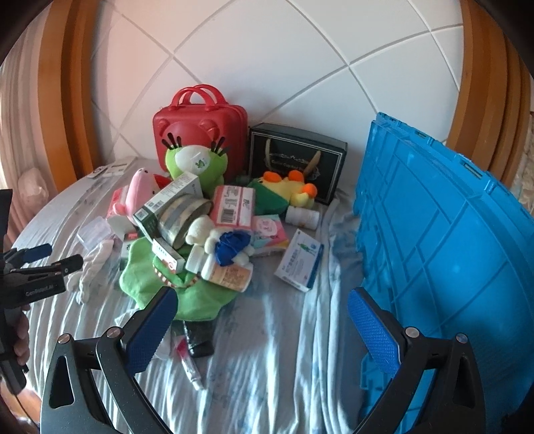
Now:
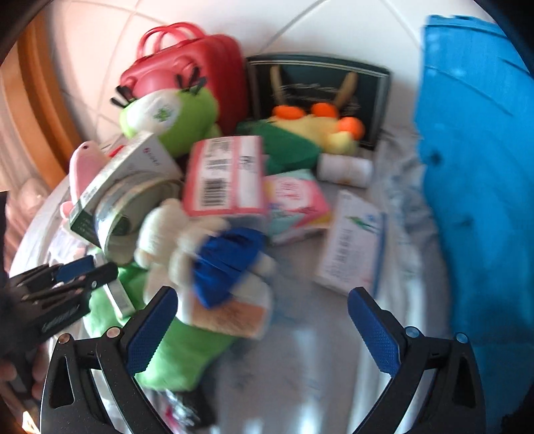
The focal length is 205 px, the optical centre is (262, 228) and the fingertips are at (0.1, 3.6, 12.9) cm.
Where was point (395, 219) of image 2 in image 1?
[329, 248]
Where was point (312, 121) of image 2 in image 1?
[286, 184]
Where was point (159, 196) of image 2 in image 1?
[200, 212]
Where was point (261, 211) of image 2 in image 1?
[251, 231]
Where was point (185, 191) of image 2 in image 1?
[213, 212]
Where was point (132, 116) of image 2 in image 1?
[179, 158]
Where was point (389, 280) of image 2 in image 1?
[320, 279]
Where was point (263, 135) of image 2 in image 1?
[255, 189]
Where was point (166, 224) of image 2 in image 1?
[204, 224]
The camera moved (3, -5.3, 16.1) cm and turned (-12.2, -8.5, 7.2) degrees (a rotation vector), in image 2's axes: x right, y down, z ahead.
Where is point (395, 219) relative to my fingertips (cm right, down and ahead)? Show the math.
Same point in image 1: (329, 248)
Lens distortion: too large to triangulate
Depth ≈ 22.0 cm
Right of the camera ≈ 16.8 cm
Down from the camera ≈ -1.2 cm
Offset = (right, down, depth) − fingertips = (16.8, -1.2, 22.0) − (0.1, 3.6, 12.9) = (16.7, -4.8, 9.1) cm
Between the fingers? no
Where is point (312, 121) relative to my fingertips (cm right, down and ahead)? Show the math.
Same point in image 1: (286, 184)
Lens distortion: too large to triangulate
Depth ≈ 26.6 cm
Right of the camera ≈ 7.3 cm
Down from the camera ≈ -15.7 cm
Offset = (right, down, depth) − fingertips = (7.3, -15.7, 26.6) − (0.1, 3.6, 12.9) = (7.2, -19.3, 13.7) cm
Between the fingers? no
